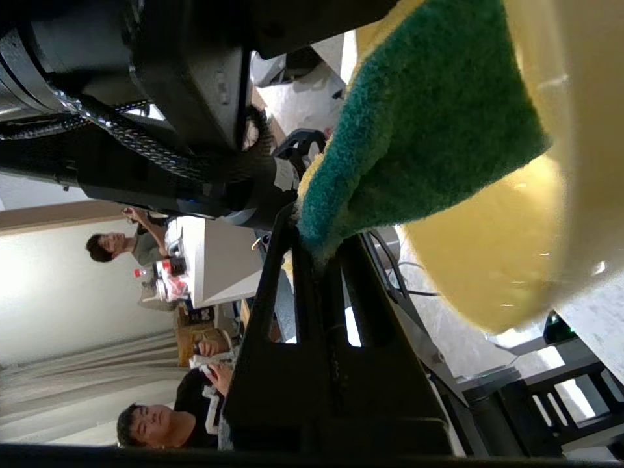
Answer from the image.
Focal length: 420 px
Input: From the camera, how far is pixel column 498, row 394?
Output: Pixel column 498, row 394 has a depth from the camera of 53.8 cm.
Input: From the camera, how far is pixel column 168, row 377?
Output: Pixel column 168, row 377 has a depth from the camera of 422.1 cm.
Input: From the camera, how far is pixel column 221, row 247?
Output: Pixel column 221, row 247 has a depth from the camera of 157.4 cm.
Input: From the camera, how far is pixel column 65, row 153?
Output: Pixel column 65, row 153 has a depth from the camera of 29.5 cm.
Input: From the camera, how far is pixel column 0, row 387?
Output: Pixel column 0, row 387 has a depth from the camera of 373.9 cm.
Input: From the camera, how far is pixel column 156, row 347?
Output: Pixel column 156, row 347 has a depth from the camera of 442.9 cm.
